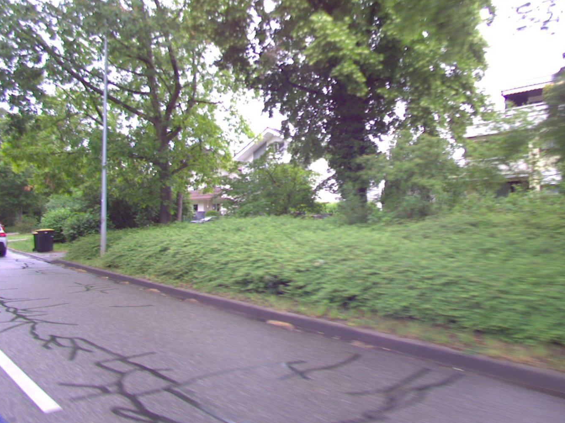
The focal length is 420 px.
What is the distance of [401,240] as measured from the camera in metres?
8.01

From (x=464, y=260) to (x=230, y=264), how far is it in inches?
187

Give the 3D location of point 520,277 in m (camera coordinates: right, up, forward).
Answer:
(3.16, -0.85, 5.34)

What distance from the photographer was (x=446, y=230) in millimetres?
8657

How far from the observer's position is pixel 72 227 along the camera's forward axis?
75.7 ft

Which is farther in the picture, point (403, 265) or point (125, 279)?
point (125, 279)

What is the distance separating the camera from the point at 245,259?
8.65m

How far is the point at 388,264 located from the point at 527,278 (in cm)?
203

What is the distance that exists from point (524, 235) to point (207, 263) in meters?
6.54

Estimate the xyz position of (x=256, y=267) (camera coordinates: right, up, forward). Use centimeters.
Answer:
(-49, -107, 830)

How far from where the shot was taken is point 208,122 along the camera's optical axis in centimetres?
2030

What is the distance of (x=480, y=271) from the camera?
5644 mm

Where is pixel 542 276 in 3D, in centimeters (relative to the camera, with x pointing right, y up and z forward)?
(329, -80, 508)

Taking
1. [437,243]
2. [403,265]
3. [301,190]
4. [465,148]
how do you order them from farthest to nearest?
[301,190] > [465,148] > [437,243] > [403,265]

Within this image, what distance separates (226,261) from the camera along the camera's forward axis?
8985 millimetres

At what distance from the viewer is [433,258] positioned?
21.2 feet

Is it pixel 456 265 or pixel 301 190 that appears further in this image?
pixel 301 190

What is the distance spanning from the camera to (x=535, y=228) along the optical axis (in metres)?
8.29

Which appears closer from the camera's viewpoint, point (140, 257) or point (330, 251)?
point (330, 251)

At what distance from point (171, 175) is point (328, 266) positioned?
12.0 m

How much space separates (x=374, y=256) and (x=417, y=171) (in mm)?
4090

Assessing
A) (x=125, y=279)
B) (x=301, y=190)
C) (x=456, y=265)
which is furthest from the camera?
(x=301, y=190)

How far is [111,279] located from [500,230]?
32.0ft
